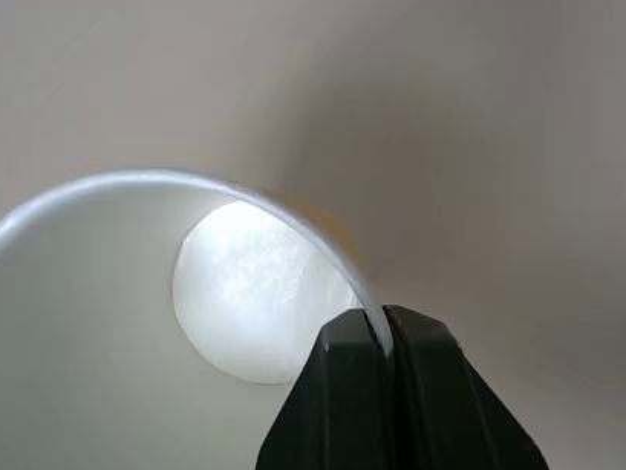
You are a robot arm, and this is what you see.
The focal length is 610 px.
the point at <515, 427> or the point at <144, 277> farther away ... the point at <144, 277>
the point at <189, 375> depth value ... 15.7cm
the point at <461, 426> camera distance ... 6.5cm
